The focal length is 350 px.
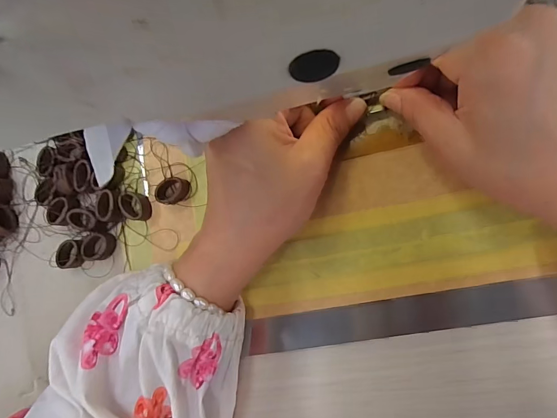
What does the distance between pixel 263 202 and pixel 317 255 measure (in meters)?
0.056

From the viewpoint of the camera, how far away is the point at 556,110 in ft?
0.417

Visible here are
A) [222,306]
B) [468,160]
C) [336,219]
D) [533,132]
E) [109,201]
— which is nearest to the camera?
[533,132]

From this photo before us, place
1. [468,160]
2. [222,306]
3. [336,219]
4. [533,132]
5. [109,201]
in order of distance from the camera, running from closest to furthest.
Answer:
[533,132], [468,160], [222,306], [336,219], [109,201]

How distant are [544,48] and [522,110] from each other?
0.071ft

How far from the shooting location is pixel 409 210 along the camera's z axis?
19.8 cm

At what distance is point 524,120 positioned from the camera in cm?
13.0

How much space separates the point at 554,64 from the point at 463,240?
9.2 centimetres

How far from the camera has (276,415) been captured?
0.210 metres

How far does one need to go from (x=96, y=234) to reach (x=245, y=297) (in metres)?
0.107

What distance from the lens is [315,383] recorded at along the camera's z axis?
205 mm

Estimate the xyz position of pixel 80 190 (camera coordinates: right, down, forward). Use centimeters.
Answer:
(-12.9, -1.1, 25.0)

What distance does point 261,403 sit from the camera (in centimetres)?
21.4

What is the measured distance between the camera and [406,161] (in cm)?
20.2

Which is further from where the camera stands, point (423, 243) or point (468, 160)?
point (423, 243)

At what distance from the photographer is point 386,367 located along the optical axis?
0.649 ft

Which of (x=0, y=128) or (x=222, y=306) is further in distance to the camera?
(x=222, y=306)

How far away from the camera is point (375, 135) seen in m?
0.208

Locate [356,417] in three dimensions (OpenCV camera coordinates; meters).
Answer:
(0.047, 0.125, 0.196)

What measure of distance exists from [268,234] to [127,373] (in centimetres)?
9.2

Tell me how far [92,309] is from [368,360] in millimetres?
152

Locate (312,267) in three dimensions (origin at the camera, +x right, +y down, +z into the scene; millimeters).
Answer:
(21, 35, 207)
